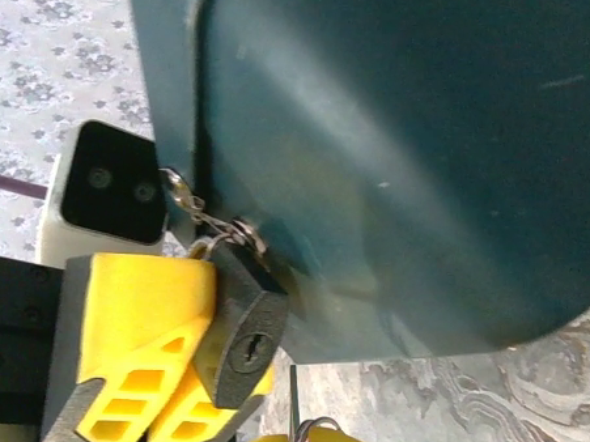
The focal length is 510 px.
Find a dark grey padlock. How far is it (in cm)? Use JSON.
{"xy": [240, 345], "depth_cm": 11.4}
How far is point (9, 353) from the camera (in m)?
0.164
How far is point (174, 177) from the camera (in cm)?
12.7
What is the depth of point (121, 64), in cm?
68.5
